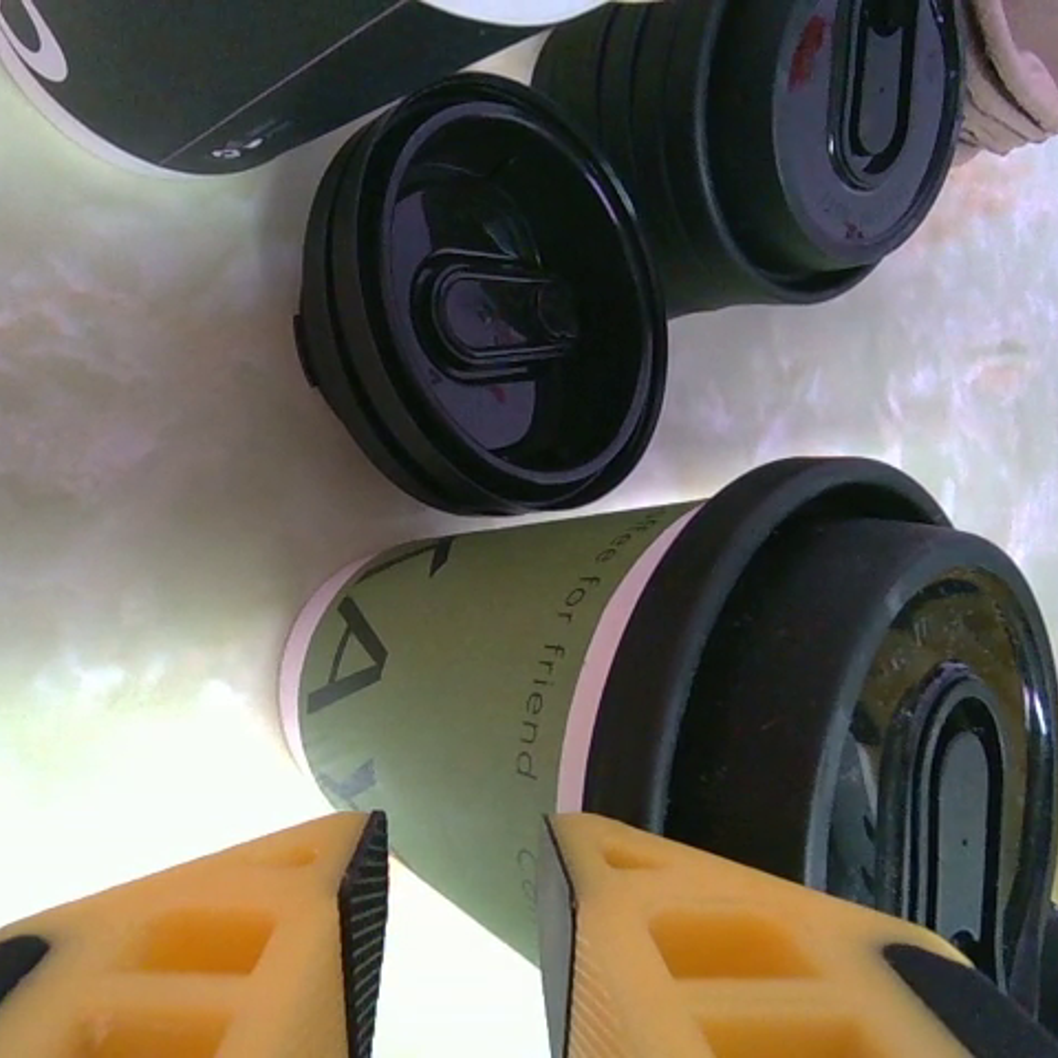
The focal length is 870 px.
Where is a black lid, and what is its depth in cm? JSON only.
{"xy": [483, 325], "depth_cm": 19.1}
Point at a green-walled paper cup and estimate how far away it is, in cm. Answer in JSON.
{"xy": [787, 673], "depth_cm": 9.4}
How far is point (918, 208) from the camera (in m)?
0.211
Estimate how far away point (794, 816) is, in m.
0.087
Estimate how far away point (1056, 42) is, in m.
0.270
